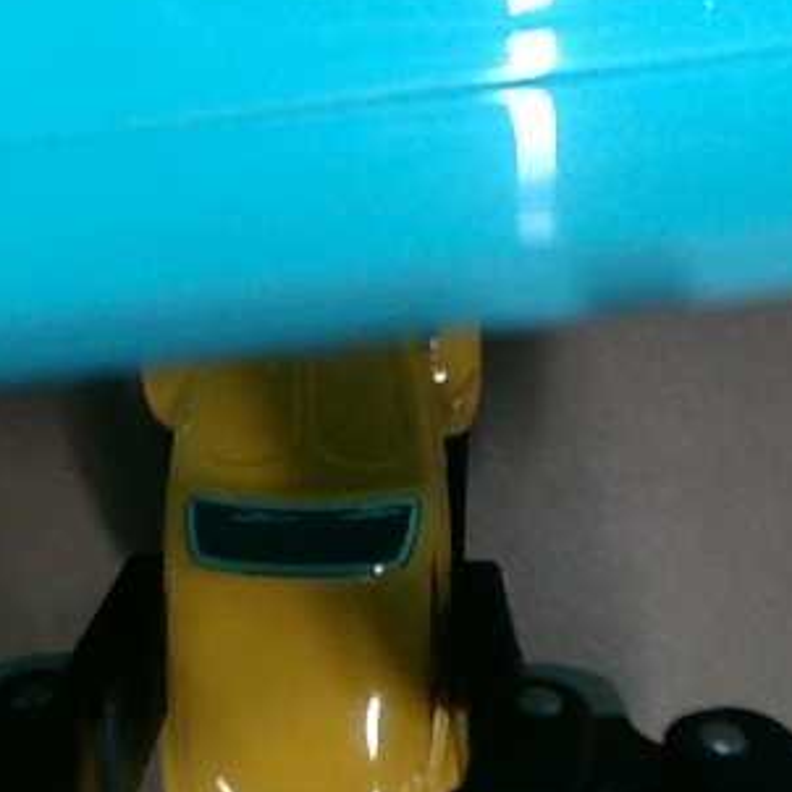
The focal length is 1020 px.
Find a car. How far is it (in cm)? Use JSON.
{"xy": [305, 649], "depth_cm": 12.3}
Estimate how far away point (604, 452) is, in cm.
16.9
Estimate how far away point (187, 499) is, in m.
0.130
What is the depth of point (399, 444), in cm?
13.2
